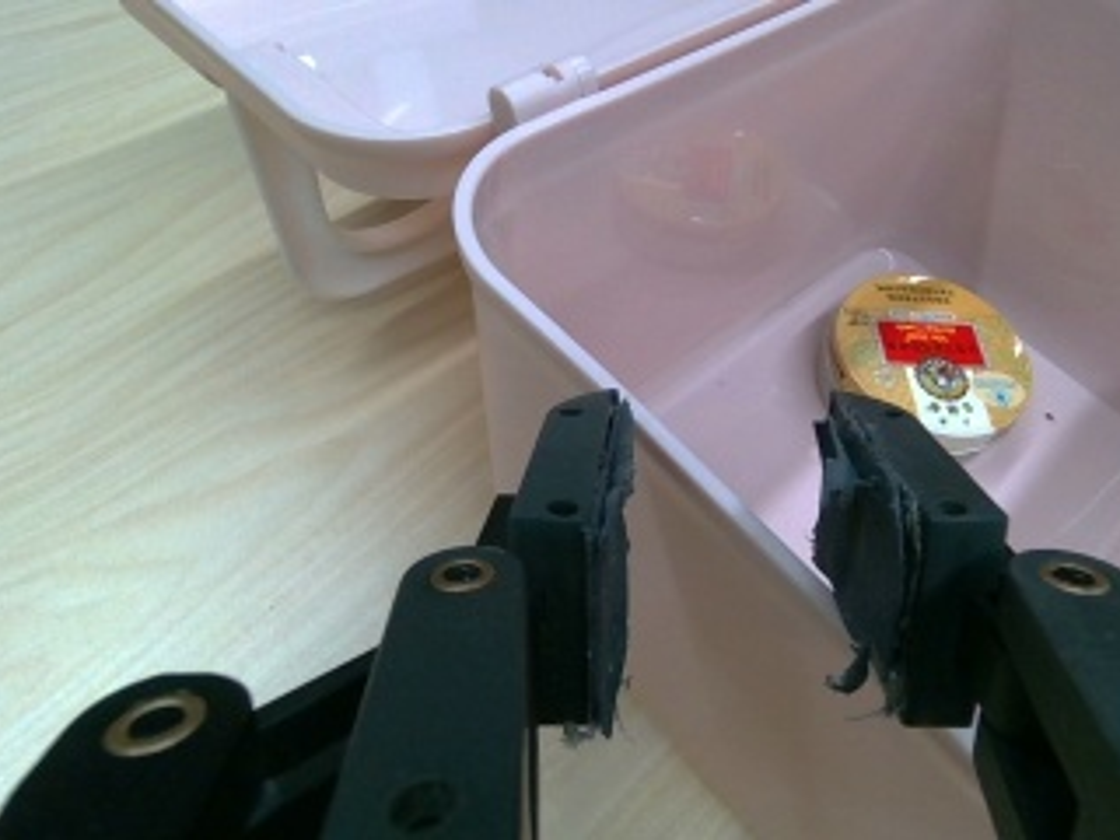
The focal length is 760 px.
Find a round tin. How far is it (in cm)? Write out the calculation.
Location: (925, 351)
Endpoints: (841, 305), (1022, 406)
Span in pixels = √((1022 - 841)² + (406 - 305)²) = 207 px
True span ≈ 6.8 cm
Depth = focal length × true span / span in pixels = 760 × 6.8 / 207 = 25.0 cm
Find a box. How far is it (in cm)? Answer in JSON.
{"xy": [1118, 159], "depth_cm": 24.2}
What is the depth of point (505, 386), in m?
0.161
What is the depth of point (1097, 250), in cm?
26.2
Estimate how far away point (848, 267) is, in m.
0.302
